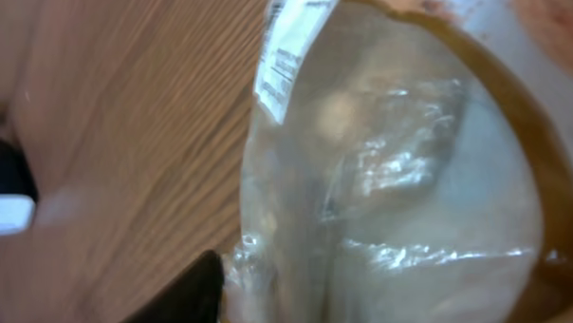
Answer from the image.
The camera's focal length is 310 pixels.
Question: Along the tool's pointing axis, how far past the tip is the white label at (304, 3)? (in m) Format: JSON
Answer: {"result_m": 0.080}

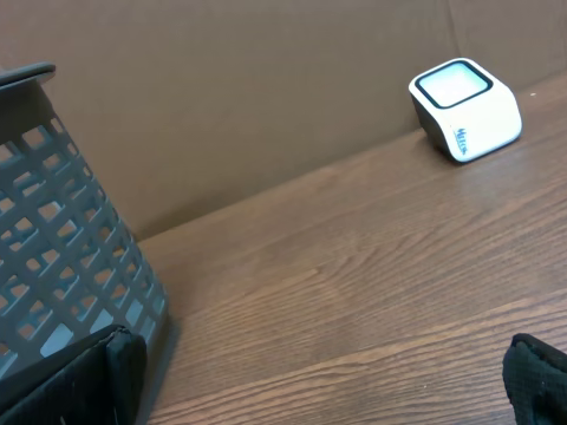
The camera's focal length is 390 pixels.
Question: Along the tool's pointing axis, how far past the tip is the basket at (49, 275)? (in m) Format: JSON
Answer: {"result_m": 0.147}

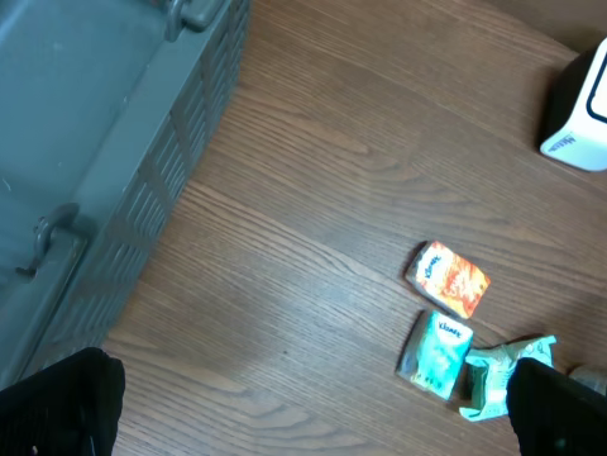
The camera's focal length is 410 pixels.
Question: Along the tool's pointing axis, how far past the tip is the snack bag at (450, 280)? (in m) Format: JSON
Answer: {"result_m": 0.285}

